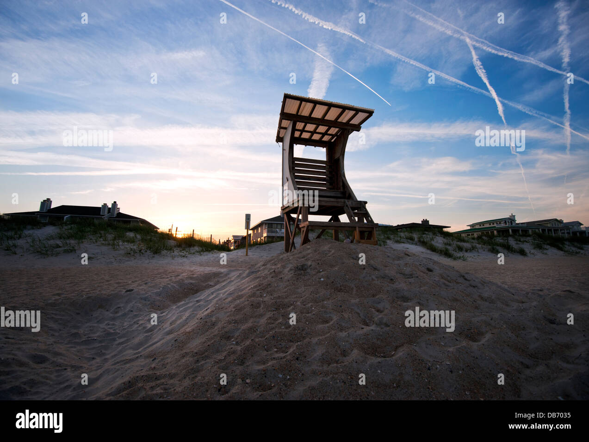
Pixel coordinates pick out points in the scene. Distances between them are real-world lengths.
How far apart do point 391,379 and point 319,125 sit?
6.42 m

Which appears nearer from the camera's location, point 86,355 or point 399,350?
point 399,350

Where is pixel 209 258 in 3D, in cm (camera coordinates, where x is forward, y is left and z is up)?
(1541, 503, -219)

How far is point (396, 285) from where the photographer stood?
4304 mm

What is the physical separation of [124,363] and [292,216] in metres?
5.11

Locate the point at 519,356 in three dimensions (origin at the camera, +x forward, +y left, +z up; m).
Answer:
(2.90, -2.49, -1.50)

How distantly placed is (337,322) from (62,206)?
41821 mm

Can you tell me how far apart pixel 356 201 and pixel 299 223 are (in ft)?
5.33

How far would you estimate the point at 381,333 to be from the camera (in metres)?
3.10

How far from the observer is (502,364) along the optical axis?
2.70 meters

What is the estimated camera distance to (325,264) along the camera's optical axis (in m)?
4.81

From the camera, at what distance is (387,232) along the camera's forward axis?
21782 mm

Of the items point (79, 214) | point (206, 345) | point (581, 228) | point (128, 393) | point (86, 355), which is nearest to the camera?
point (128, 393)

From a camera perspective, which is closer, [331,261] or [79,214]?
[331,261]

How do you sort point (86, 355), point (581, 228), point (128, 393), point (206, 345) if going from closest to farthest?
point (128, 393)
point (206, 345)
point (86, 355)
point (581, 228)

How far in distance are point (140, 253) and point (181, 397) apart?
13.9 m

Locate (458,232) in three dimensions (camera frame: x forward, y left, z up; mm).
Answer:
(40885, -25645, -1800)

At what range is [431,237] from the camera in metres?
20.2

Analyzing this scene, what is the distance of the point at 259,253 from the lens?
17132 mm

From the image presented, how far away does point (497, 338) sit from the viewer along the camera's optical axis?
3155 mm

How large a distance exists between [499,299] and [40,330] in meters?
8.28

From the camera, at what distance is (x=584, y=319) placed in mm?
3832

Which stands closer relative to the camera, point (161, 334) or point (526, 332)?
point (526, 332)
